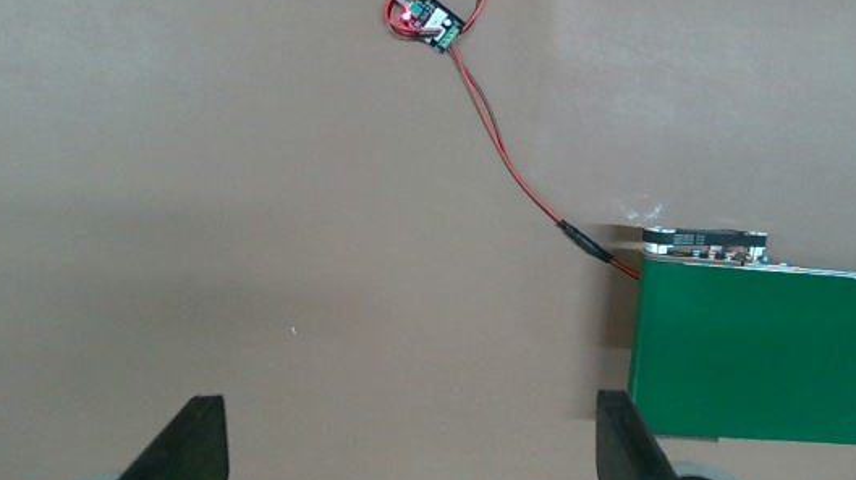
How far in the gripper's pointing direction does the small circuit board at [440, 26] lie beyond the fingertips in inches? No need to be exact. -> 16 inches
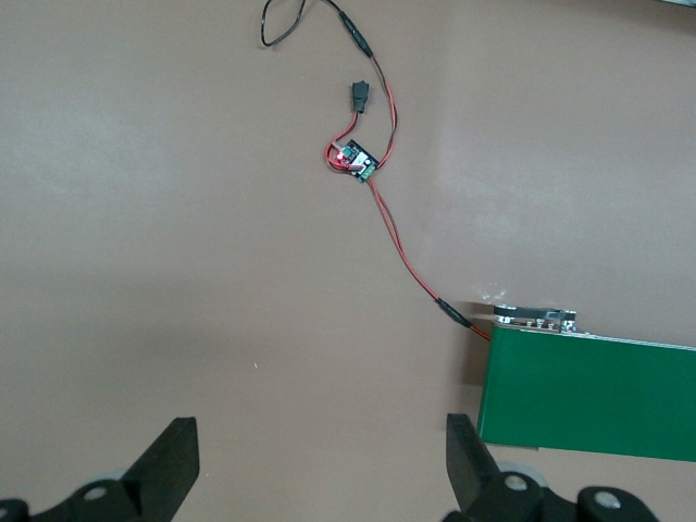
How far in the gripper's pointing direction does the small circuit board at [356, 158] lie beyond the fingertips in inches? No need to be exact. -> 16 inches
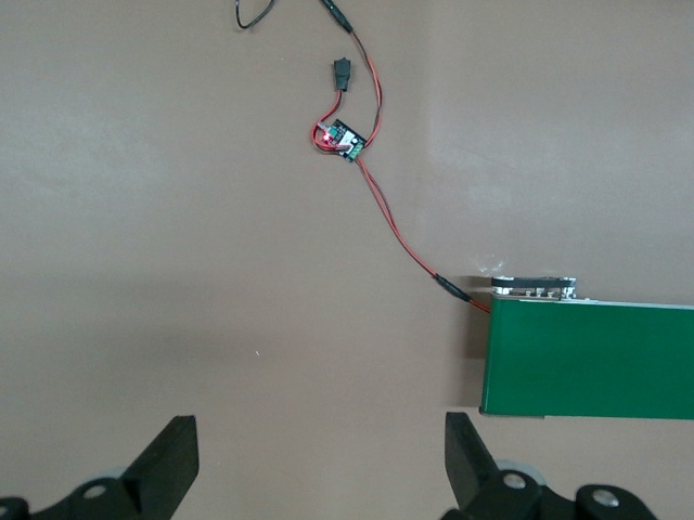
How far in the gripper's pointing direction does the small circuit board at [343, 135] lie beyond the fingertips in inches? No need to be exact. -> 16 inches
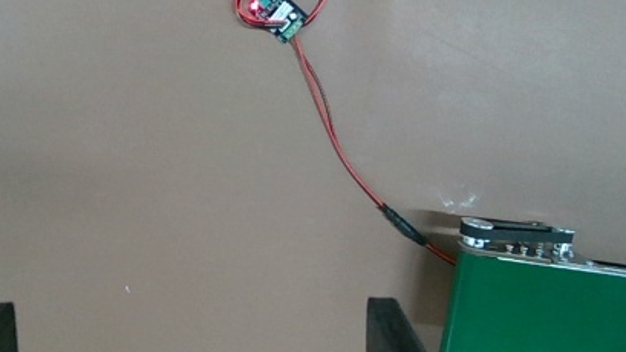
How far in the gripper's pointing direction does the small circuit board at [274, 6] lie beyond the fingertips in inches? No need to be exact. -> 16 inches
